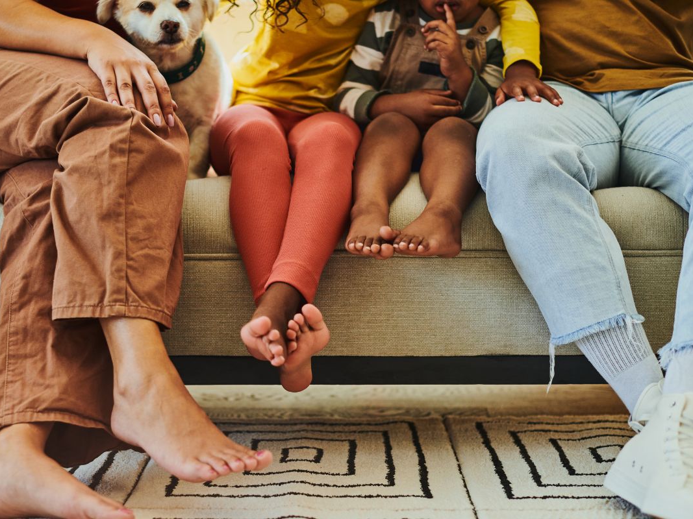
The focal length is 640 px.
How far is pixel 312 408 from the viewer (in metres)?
1.27

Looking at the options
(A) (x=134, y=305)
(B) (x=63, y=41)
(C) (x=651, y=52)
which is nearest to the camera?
(A) (x=134, y=305)

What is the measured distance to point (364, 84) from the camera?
133cm

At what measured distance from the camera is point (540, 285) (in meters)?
0.92

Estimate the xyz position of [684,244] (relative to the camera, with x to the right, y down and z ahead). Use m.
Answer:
(0.52, -0.02, 0.99)

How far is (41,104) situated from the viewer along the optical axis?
91cm

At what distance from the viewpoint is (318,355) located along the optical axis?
1060 mm

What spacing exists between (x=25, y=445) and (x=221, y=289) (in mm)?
374

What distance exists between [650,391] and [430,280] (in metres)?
0.36

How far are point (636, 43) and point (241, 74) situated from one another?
0.80 m

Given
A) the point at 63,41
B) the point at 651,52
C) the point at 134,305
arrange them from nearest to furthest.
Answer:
the point at 134,305 → the point at 63,41 → the point at 651,52

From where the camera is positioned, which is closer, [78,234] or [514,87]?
[78,234]

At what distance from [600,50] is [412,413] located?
797 mm

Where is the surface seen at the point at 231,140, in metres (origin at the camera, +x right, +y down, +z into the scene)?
(-0.21, -0.21, 1.15)

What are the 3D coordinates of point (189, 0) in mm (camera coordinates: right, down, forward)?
(-320, -530, 1314)

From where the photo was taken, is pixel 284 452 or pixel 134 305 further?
pixel 284 452

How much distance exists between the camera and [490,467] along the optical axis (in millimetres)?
962

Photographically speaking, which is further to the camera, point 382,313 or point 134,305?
point 382,313

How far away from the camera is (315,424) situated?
1159mm

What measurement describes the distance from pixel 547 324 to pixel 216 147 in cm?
69

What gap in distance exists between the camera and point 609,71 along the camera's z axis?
4.03 feet

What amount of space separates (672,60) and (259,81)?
82cm

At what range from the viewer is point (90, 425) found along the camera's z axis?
82cm
